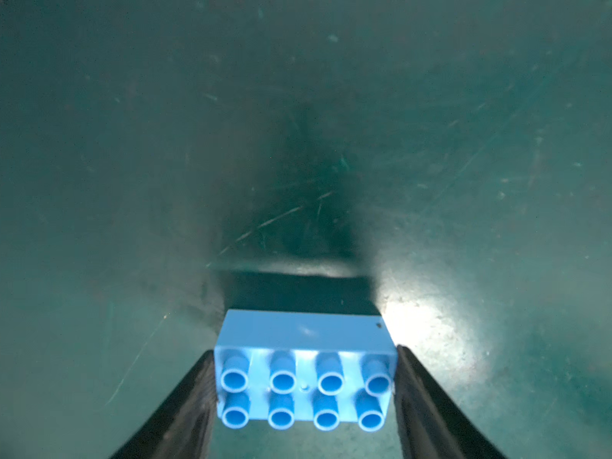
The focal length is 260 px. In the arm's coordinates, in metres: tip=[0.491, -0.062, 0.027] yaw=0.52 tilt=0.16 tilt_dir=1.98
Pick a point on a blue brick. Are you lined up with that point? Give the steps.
Blue brick: at (300, 365)
Spot straight below the gripper: (304, 369)
Gap right in the image ≈ -0.002 m
Gap up in the image ≈ 0.009 m
Image right, in the arm's axes = (cos(yaw), sin(yaw)) = (cos(0.52), sin(0.52)) = (0.868, 0.497)
Image up, in the arm's axes = (-sin(yaw), cos(yaw)) = (-0.497, 0.868)
Move = gap right × image right + gap up × image up = -0.002 × (0.868, 0.497) + 0.009 × (-0.497, 0.868) = (-0.006, 0.007) m
New position = tip + move = (0.491, -0.062) + (-0.006, 0.007) = (0.485, -0.055) m
Distance to move = √((-0.006)² + 0.007²) = 0.009 m
Lined up (within 0.02 m)? 0.009 < 0.02, so yes
